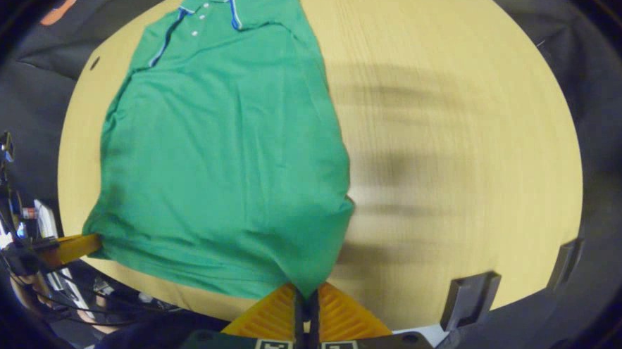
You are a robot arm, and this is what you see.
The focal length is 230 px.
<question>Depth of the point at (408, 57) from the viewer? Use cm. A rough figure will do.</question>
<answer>about 19 centimeters</answer>
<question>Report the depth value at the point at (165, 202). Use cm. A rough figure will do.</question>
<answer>about 21 centimeters</answer>
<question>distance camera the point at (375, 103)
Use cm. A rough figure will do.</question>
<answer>about 19 centimeters</answer>
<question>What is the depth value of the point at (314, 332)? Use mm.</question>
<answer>about 74 millimeters</answer>
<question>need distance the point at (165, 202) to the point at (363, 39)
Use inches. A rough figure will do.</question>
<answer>about 12 inches</answer>
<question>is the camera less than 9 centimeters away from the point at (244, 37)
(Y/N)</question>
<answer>N</answer>
